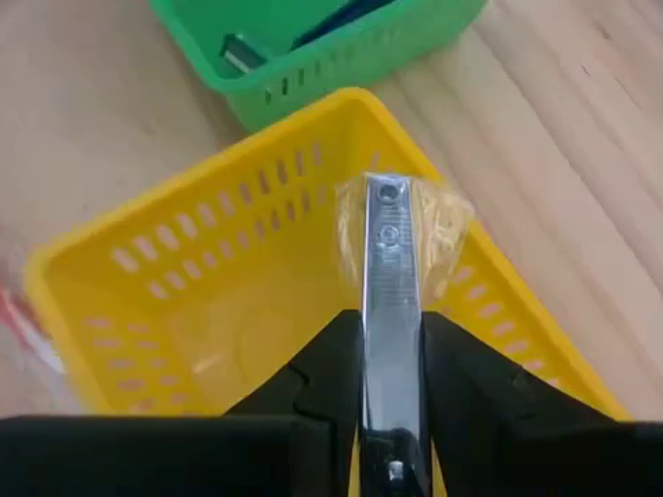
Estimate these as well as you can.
Q1. Judge whether the yellow bin at (125, 262) lies more than 10 in away from the camera. Write 1 for yes and 0 for no.
A1. 0

Q2. When you look at this photo, can you tell me which of the two, the surface at (53, 276) or the surface at (634, 370), is positioned farther away from the camera that took it?
A2. The surface at (634, 370).

Q3. What's the depth to the surface at (438, 156) (inches)?
A3. 8.0 in.

Q4. Is the surface at (479, 271) at a shallower depth than the surface at (420, 239)? Write 1 for yes and 0 for no.
A4. 0

Q5. camera to the surface at (452, 95) distance pls
[inches]
A5. 8.4 in.

Q6. How far does the surface at (270, 100) lie from the point of view of this shot (inches)?
A6. 6.3 in.

